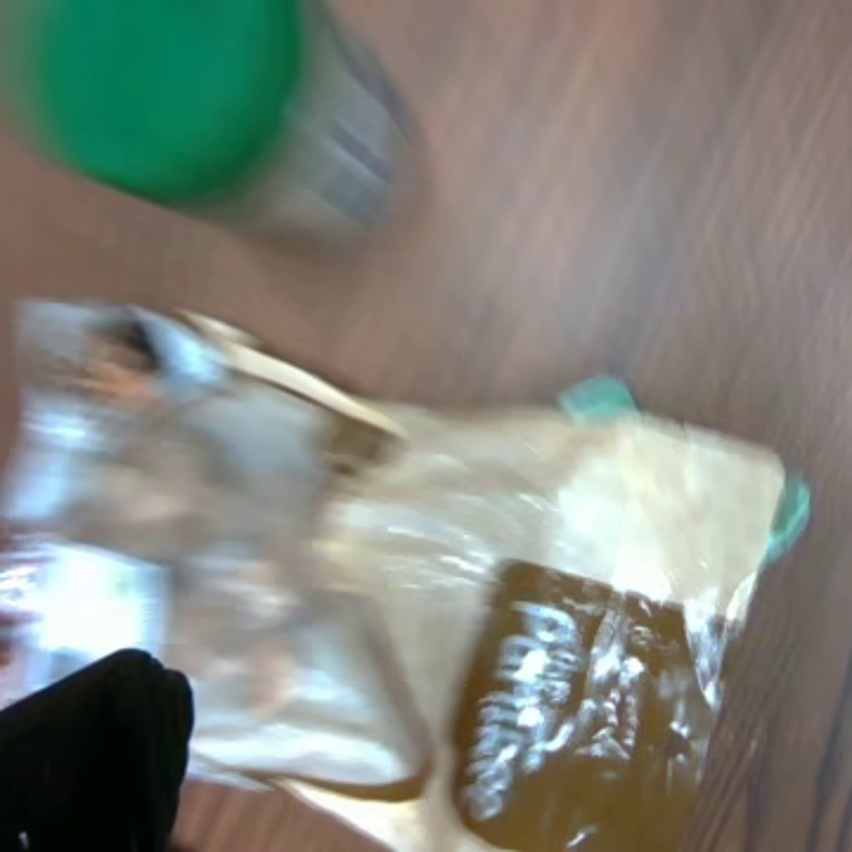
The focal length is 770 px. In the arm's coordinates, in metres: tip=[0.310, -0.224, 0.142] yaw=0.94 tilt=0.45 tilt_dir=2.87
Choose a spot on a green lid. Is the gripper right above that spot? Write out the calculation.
Green lid: pixel (164, 79)
Where the gripper would land: (607, 546)
Gap right in the picture ~ -0.090 m
Gap up in the picture ~ 0.105 m
Picture right, in the arm's axes = (cos(yaw), sin(yaw)) = (cos(0.94), sin(0.94)) = (0.590, 0.808)
Picture up, in the arm's axes = (-sin(yaw), cos(yaw)) = (-0.808, 0.590)
Move = gap right * picture right + gap up * picture up = -0.090 * (0.590, 0.808) + 0.105 * (-0.808, 0.590) = (-0.138, -0.011) m
Goal = tip + move = (0.310, -0.224) + (-0.138, -0.011) = (0.172, -0.235) m
Distance to move = sqrt((-0.138)**2 + (-0.011)**2) = 0.138 m
Lined up (within 0.02 m)? 0.138 >= 0.02, so no
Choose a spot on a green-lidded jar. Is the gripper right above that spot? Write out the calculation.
Green-lidded jar: pixel (216, 105)
Where the gripper would land: (607, 546)
Gap right in the picture ~ -0.078 m
Gap up in the picture ~ 0.099 m
Picture right, in the arm's axes = (cos(yaw), sin(yaw)) = (cos(0.94), sin(0.94)) = (0.590, 0.808)
Picture up, in the arm's axes = (-sin(yaw), cos(yaw)) = (-0.808, 0.590)
Move = gap right * picture right + gap up * picture up = -0.078 * (0.590, 0.808) + 0.099 * (-0.808, 0.590) = (-0.126, -0.005) m
Goal = tip + move = (0.310, -0.224) + (-0.126, -0.005) = (0.184, -0.229) m
Distance to move = sqrt((-0.126)**2 + (-0.005)**2) = 0.126 m
Lined up (within 0.02 m)? 0.126 >= 0.02, so no
